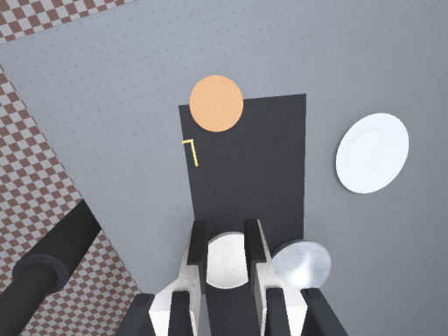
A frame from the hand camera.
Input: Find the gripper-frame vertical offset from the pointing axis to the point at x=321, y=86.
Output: up: 4.3cm
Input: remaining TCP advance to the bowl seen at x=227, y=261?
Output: 23.4cm
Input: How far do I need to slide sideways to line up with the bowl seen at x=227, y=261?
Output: right: 0.9cm
